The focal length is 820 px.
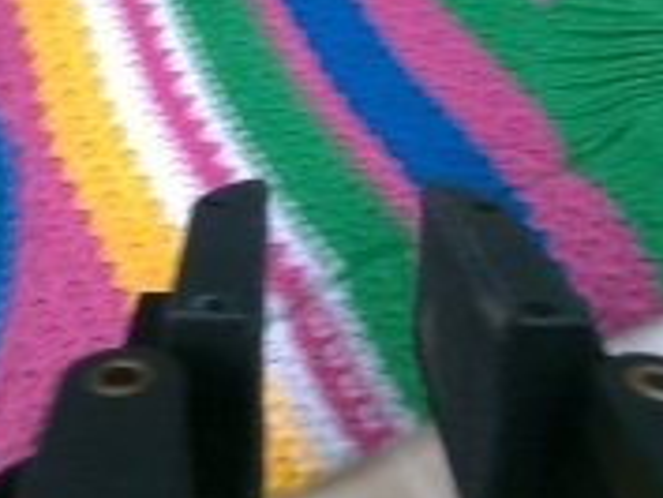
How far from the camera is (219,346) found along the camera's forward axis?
0.244 feet

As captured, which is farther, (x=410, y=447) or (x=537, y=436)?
(x=410, y=447)

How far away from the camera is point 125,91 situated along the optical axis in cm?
16.2

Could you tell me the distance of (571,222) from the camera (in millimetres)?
146

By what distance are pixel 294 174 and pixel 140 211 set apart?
0.030m

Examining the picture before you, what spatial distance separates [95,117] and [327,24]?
0.167 ft

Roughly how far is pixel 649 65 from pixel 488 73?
29 millimetres

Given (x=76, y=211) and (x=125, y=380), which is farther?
(x=76, y=211)

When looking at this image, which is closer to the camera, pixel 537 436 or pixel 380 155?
pixel 537 436

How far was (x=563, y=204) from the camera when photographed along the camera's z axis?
0.482ft

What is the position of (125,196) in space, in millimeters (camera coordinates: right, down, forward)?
(-40, -10, 154)

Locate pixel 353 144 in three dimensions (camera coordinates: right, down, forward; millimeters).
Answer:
(4, -20, 154)

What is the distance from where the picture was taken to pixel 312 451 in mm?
142

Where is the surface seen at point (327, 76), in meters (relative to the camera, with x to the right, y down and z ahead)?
(-0.001, -0.034, 0.159)

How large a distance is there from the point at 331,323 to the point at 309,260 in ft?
0.040

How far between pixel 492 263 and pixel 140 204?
0.291 feet

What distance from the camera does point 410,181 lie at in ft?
0.497

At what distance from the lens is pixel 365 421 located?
14.2 cm

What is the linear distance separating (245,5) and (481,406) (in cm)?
11.2

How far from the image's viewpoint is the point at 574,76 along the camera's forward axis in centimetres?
15.5

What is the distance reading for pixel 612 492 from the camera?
68 millimetres
